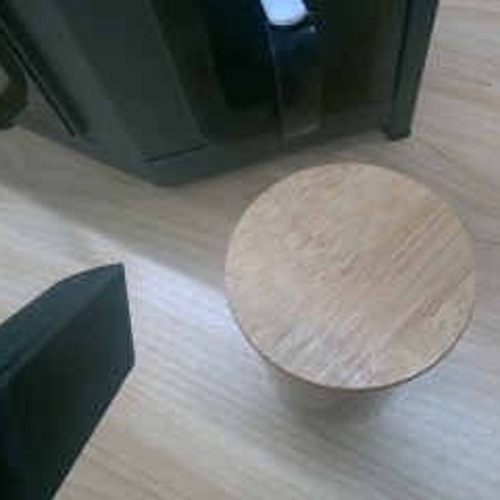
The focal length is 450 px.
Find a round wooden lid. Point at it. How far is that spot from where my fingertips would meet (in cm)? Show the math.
Where the fingertips would meet: pixel (335, 276), depth ≈ 11.2 cm
Round wooden lid: pixel (351, 263), depth ≈ 11.3 cm
Ahead = object depth - fingertip depth = 11.3 - 11.2 = 0.1 cm
Right of the fingertips ≈ 0.4 cm
Down from the fingertips ≈ -0.3 cm
Straight-line distance = sqrt(ahead^2 + right^2 + down^2) = sqrt(0.1^2 + 0.4^2 + (-0.3)^2) = 0.5 cm
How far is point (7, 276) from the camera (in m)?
0.22
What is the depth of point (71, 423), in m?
0.07
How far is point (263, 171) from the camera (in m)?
0.23
